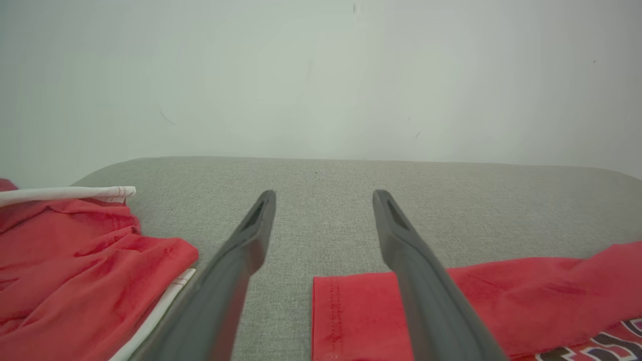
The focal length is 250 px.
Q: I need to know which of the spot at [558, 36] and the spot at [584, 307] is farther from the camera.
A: The spot at [558, 36]
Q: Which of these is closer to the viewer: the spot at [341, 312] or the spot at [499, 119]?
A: The spot at [341, 312]
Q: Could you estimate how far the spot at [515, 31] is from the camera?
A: Around 45.5 cm
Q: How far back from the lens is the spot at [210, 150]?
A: Around 54.2 cm
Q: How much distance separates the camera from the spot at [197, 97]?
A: Around 49.2 cm
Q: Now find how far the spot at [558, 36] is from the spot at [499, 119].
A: Around 18.8 cm
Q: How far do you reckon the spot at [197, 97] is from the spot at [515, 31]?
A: Around 64.0 cm
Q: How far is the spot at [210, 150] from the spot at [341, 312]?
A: Around 47.6 cm
